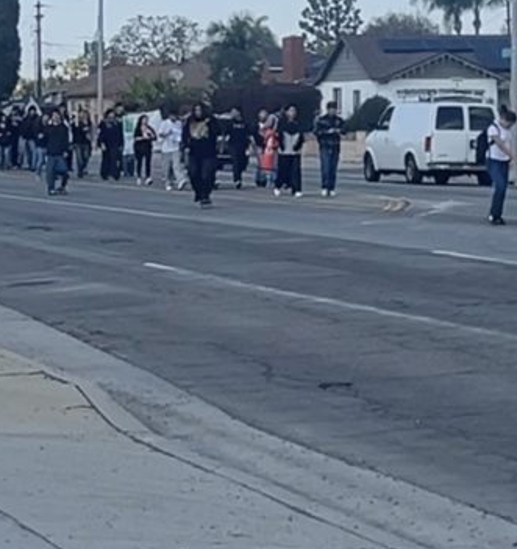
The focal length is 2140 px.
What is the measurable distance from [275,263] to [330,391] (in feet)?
29.6

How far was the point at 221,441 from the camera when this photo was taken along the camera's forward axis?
12.8 metres

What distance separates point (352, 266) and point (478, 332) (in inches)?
235

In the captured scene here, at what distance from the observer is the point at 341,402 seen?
45.9 feet

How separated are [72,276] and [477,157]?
76.1 feet

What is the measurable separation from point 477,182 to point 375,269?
24.8 m

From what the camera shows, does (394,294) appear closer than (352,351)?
No

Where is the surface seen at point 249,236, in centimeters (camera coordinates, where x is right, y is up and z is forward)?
(-12, 48, 2751)

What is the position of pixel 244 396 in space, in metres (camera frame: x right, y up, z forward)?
(-0.09, -0.82, 14.36)

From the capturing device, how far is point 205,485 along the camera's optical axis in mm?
11098

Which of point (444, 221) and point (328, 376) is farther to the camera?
point (444, 221)

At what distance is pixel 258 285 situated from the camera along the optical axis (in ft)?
69.3

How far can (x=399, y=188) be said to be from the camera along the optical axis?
43352 mm

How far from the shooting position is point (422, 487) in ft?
37.1

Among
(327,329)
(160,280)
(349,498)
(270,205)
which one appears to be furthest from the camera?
(270,205)

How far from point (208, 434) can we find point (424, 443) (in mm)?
1395

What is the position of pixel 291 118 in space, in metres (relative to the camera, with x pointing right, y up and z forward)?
(0.57, 2.72, 37.27)

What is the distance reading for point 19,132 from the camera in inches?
2222

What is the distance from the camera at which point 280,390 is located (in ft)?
47.8

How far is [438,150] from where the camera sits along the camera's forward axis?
4544 centimetres

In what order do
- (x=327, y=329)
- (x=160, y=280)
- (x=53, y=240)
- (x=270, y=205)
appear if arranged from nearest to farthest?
(x=327, y=329)
(x=160, y=280)
(x=53, y=240)
(x=270, y=205)

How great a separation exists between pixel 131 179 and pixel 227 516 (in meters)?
39.8
